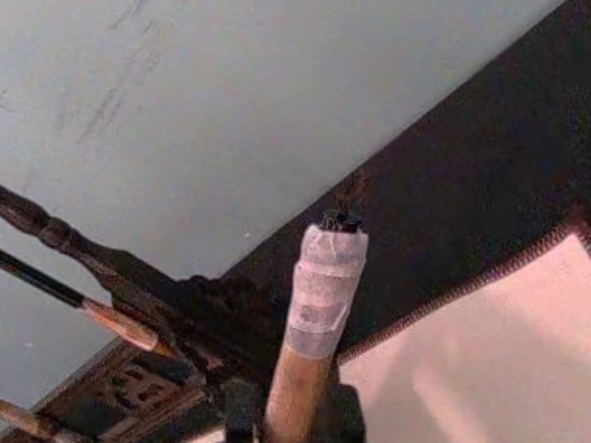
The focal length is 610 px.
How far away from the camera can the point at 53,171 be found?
45.7 centimetres

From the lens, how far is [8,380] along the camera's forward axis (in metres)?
0.675

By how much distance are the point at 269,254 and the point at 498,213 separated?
0.211m

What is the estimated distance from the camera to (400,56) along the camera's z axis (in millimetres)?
377

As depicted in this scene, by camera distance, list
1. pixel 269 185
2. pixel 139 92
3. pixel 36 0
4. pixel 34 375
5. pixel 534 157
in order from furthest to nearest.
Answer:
pixel 34 375 > pixel 269 185 > pixel 139 92 > pixel 36 0 > pixel 534 157

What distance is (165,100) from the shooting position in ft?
1.334

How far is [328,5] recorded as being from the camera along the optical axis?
1.167 feet

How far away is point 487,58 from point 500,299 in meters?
0.175

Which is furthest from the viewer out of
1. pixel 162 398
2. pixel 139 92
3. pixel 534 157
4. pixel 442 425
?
pixel 139 92

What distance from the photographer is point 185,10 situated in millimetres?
362

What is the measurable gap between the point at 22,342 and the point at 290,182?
0.360 meters

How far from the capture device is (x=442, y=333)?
28.0cm

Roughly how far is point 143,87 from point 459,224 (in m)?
0.222

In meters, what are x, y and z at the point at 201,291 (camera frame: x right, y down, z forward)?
(-0.044, 0.033, 0.286)

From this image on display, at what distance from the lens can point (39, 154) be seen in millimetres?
445

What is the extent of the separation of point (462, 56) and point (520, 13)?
3.9 cm

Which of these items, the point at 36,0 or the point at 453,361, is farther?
the point at 36,0

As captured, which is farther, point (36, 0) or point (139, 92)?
point (139, 92)

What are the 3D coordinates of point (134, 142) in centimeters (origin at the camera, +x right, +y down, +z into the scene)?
(-11.6, -5.7, 43.4)

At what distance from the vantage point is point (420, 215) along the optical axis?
344mm

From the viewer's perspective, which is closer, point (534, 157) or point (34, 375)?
point (534, 157)

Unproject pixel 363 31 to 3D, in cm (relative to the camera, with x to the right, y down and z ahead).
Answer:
(4.0, -11.4, 36.6)
